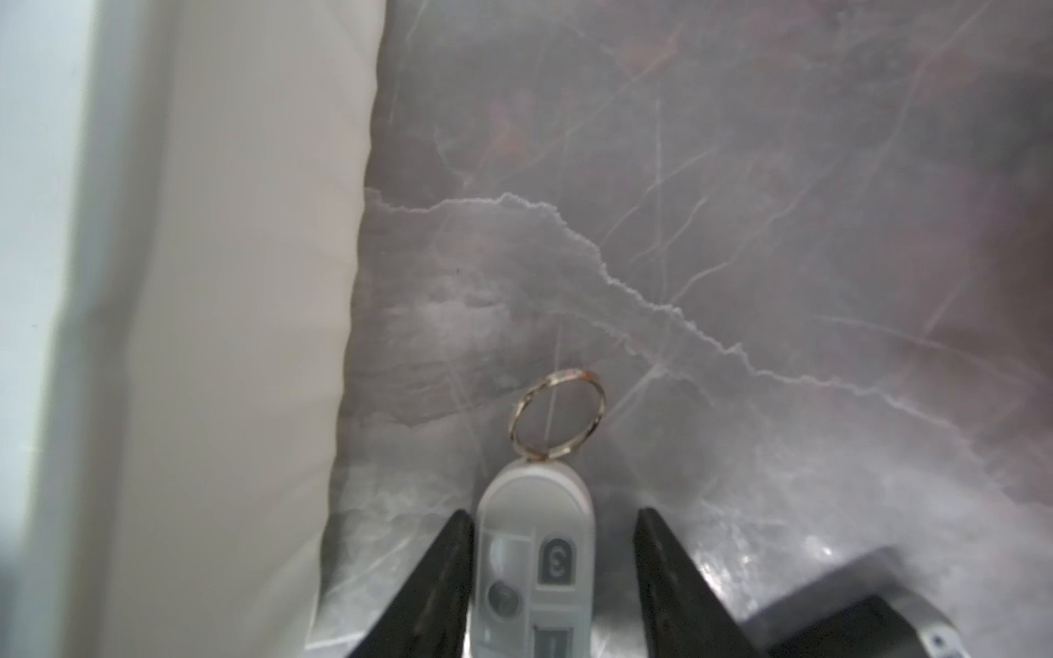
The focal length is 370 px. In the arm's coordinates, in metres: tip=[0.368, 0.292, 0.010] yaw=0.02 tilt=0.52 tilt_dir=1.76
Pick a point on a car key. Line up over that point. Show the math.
Car key: pixel (535, 569)
Spot straight below the gripper: (542, 531)
Gap right in the picture: about -0.001 m
Gap up in the picture: about -0.001 m
Picture right, in the arm's axes = (cos(yaw), sin(yaw)) = (cos(0.02), sin(0.02)) = (1.000, 0.020)
Picture up, in the arm's axes = (-sin(yaw), cos(yaw)) = (-0.020, 1.000)
Move = gap right * picture right + gap up * picture up = -0.001 * (1.000, 0.020) + (-0.001) * (-0.020, 1.000) = (-0.001, -0.001) m
Goal = tip + move = (0.368, 0.292) + (-0.001, -0.001) = (0.367, 0.291) m
Distance to move = sqrt((-0.001)^2 + (-0.001)^2) = 0.001 m
Lined up before moving (within 0.02 m)? 0.001 < 0.02, so yes
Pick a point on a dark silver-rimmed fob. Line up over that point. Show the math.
Dark silver-rimmed fob: pixel (855, 625)
Spot straight below the gripper: (542, 531)
Gap right in the picture: about 0.072 m
Gap up in the picture: about -0.013 m
Picture right, in the arm's axes = (cos(yaw), sin(yaw)) = (cos(0.02), sin(0.02)) = (1.000, 0.020)
Picture up, in the arm's axes = (-sin(yaw), cos(yaw)) = (-0.020, 1.000)
Move = gap right * picture right + gap up * picture up = 0.072 * (1.000, 0.020) + (-0.013) * (-0.020, 1.000) = (0.072, -0.012) m
Goal = tip + move = (0.368, 0.292) + (0.072, -0.012) = (0.440, 0.280) m
Distance to move = sqrt(0.072^2 + (-0.012)^2) = 0.073 m
Lined up before moving (within 0.02 m)? 0.073 >= 0.02, so no
